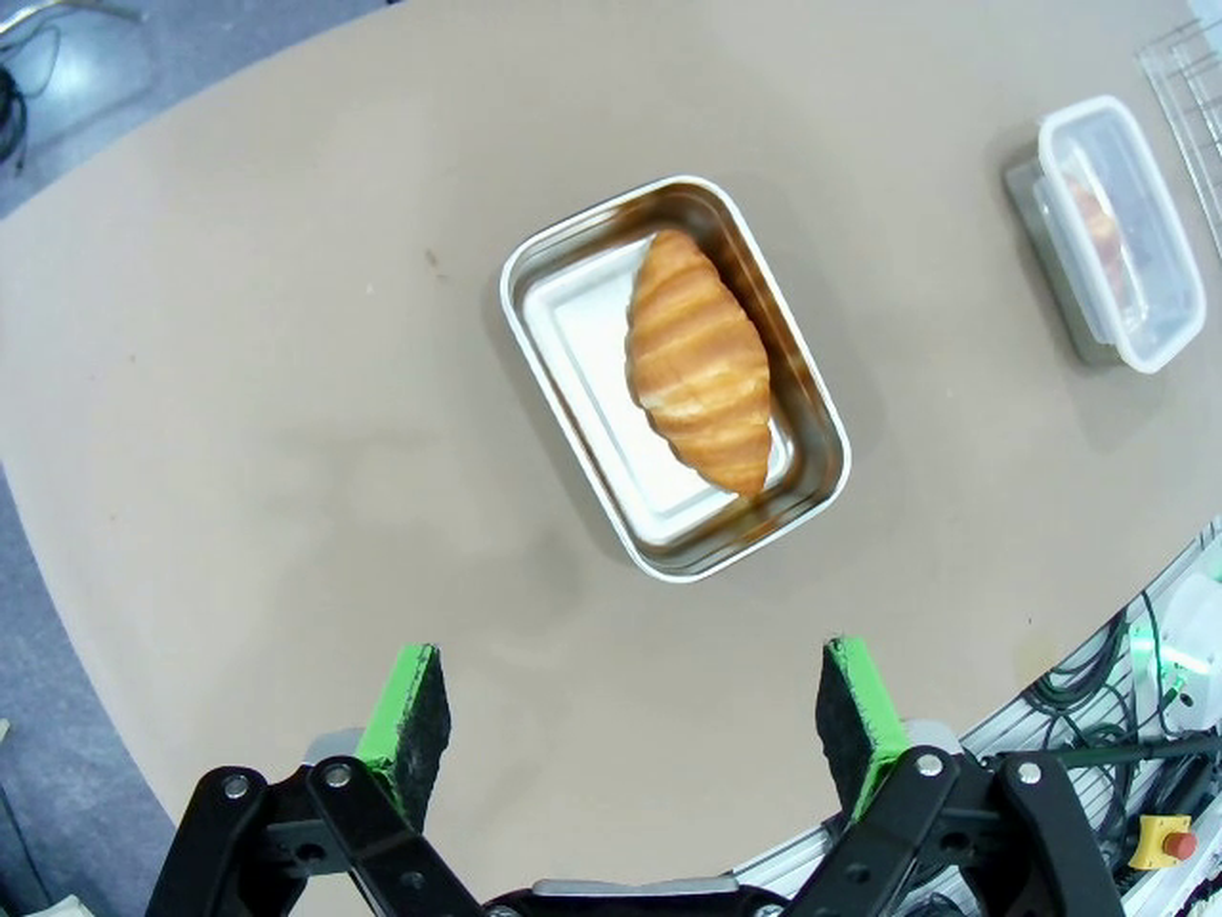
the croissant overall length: 12.2 cm
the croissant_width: 7.0 cm
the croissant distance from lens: 33.9 cm
